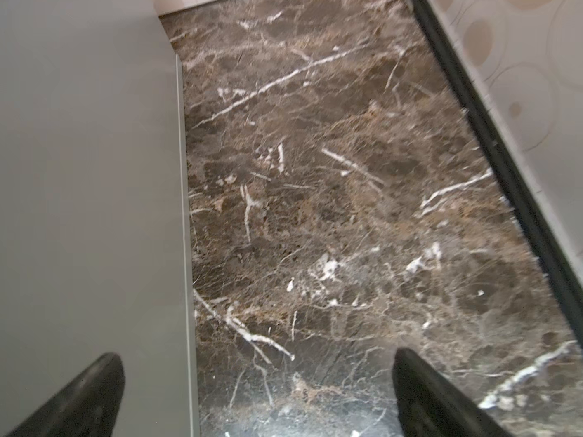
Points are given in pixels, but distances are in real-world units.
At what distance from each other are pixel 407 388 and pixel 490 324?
0.271 meters

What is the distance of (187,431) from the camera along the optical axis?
255 mm

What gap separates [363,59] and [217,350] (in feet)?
1.331

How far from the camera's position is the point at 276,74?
40.0 centimetres

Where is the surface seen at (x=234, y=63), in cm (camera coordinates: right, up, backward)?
(-8.9, 22.3, -41.0)

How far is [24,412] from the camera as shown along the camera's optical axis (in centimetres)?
10.9

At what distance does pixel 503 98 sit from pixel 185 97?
44.4 cm

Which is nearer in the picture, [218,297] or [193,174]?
[218,297]

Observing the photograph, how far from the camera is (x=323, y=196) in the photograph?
1.133ft

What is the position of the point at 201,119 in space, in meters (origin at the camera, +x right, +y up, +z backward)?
(-0.130, 0.133, -0.382)

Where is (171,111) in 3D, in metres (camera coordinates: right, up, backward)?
(-0.157, 0.130, -0.340)

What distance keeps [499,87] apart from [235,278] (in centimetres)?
42.9

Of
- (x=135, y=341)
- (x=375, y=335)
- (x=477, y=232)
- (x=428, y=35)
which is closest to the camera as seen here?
(x=135, y=341)

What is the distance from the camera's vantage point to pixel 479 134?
39.5 cm

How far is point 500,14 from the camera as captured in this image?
1.265 ft

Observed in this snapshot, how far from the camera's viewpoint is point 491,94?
1.401ft

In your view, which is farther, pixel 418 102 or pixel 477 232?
pixel 418 102

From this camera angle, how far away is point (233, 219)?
340 mm

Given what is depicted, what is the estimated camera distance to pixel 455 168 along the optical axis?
352 mm

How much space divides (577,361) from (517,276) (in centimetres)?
7.8

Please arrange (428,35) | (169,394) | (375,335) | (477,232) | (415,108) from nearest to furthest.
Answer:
(169,394), (375,335), (477,232), (415,108), (428,35)

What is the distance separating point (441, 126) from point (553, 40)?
5.09 inches

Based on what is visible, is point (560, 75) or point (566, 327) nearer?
point (566, 327)
